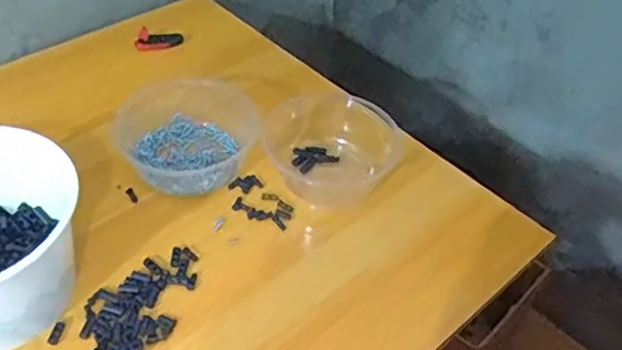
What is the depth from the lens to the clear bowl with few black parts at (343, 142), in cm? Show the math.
Edge pixels: (263, 145), (403, 145)
Physical size across the line of sight ≈ 14.7 cm
Size in the image = 403 − 263 = 140 px
Focal length ≈ 620 px
Depth = focal length × physical size / size in the image = 620 × 14.7 / 140 = 65.1 cm
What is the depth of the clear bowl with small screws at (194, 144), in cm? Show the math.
Edge pixels: (111, 130), (259, 130)
Physical size across the line of sight ≈ 15.4 cm
Size in the image = 259 − 111 = 148 px
Depth = focal length × physical size / size in the image = 620 × 15.4 / 148 = 64.5 cm
